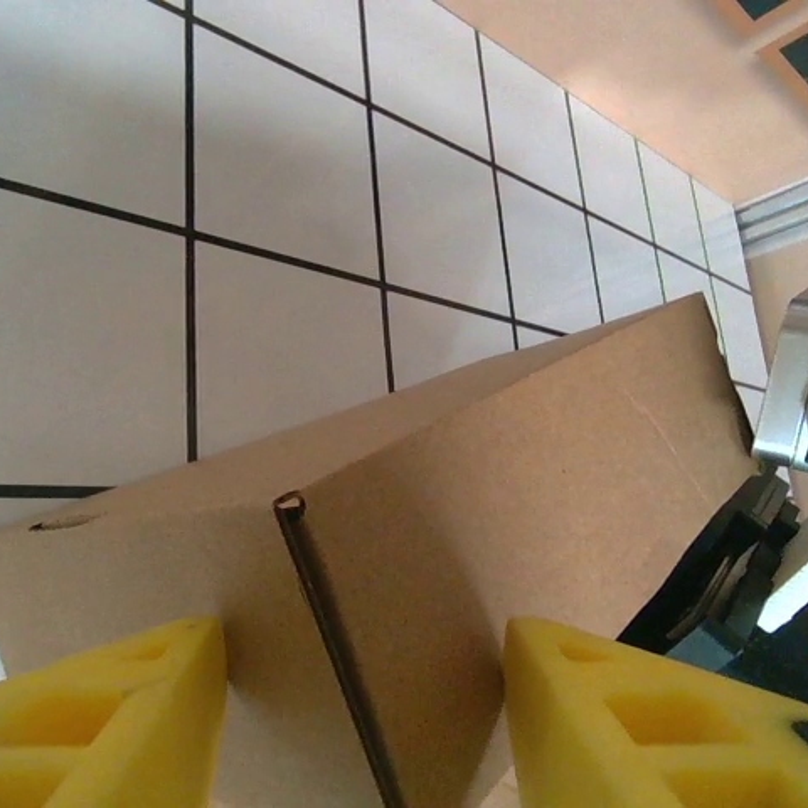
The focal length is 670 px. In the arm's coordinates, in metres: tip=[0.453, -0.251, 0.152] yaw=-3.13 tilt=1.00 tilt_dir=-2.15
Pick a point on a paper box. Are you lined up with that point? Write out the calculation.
Paper box: at (366, 546)
Where the gripper would land if lowered vertically: (360, 650)
Offset right in the picture ≈ -0.010 m
Offset up in the picture ≈ 0.013 m
Picture right, in the arm's axes = (cos(yaw), sin(yaw)) = (cos(-3.13), sin(-3.13)) = (-1.000, -0.012)
Picture up, in the arm's axes = (-sin(yaw), cos(yaw)) = (0.012, -1.000)
Move = offset right × picture right + offset up × picture up = -0.010 × (-1.000, -0.012) + 0.013 × (0.012, -1.000) = (0.010, -0.013) m
Target = tip + move = (0.453, -0.251) + (0.010, -0.013) = (0.463, -0.264) m
Length of the move = √(0.010² + (-0.013)²) = 0.016 m
Lined up (within 0.02 m)? 0.016 < 0.02, so yes
